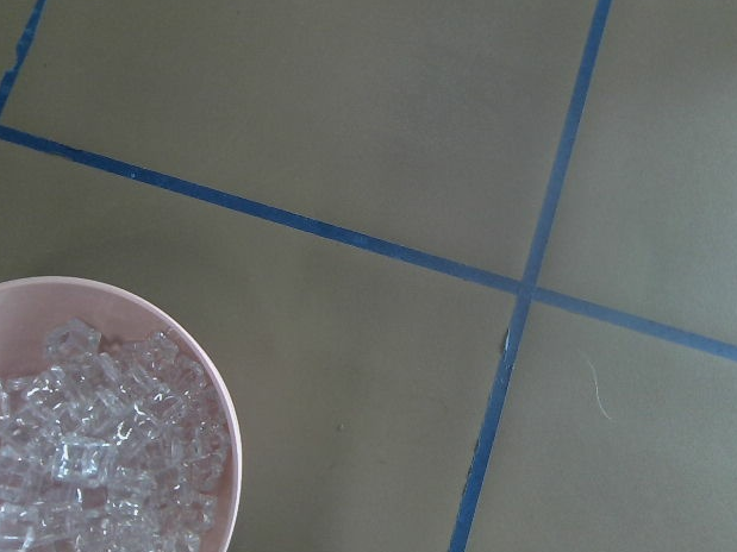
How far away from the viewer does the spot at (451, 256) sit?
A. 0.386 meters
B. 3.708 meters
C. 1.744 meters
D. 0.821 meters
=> A.
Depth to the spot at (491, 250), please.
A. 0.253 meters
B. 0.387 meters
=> B.
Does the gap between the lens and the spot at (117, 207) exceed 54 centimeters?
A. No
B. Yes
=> A.
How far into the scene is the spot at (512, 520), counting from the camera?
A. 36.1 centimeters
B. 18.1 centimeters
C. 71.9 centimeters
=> A.
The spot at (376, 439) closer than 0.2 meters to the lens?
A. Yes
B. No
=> B.
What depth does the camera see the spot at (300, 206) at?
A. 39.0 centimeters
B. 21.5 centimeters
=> A.
